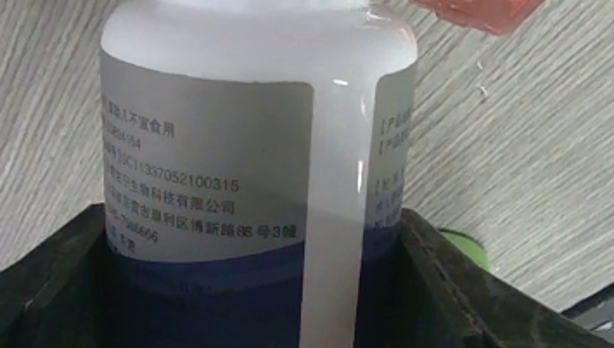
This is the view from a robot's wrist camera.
Query: From the camera, how far is point (346, 203) (centimeters)? Just the number.
Result: 10.8
Query: Guess how far point (225, 111) is from the lens. Answer in centimeters. Just the number.
Result: 9.8
Query: How far does point (262, 70) lie from the point of view of this shot (centimeters)? Just the number.
Result: 9.7
Query: depth from camera for point (355, 315)
Answer in centimeters. Just the number.
Result: 11.7
Query: Please identify which of point (89, 345) and point (518, 343) is nearest the camera.
Result: point (518, 343)
Query: Is point (307, 186) less than 7 cm out from the lens? Yes or no?
Result: No.
Query: How much distance lies between point (355, 315) and point (518, 343), point to point (centimeters)? Just the number.
Result: 4.2
